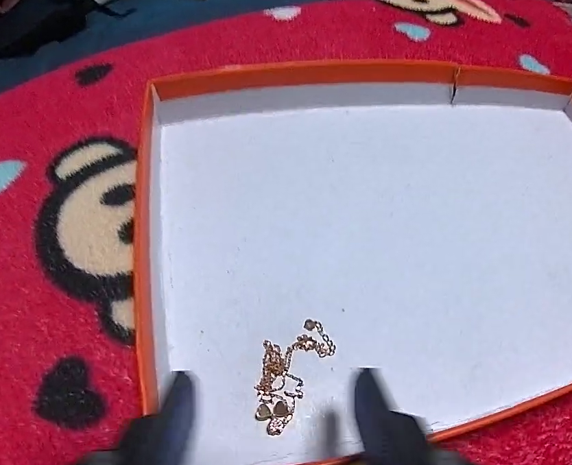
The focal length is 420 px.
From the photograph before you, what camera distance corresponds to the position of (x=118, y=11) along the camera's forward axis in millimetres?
1099

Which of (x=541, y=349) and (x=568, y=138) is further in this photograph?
(x=568, y=138)

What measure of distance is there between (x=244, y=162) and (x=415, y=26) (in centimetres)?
22.9

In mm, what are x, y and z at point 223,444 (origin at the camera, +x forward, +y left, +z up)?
(134, 22, -75)

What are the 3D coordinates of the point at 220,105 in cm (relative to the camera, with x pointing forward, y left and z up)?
(22.5, 3.6, 7.1)

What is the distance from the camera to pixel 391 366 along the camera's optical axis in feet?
0.51

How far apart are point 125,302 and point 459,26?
1.193 feet

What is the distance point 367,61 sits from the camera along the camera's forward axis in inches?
8.90

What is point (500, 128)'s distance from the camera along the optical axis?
0.800ft

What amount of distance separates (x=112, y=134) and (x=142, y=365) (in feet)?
0.53

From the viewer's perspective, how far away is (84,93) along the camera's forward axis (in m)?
0.26

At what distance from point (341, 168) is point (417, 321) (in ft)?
0.29

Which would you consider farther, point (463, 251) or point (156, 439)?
point (463, 251)

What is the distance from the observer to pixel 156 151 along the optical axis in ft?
0.67

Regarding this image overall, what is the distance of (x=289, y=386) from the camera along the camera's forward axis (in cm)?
14.8

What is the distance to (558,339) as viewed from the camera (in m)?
0.16

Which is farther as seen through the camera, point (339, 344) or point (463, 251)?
point (463, 251)
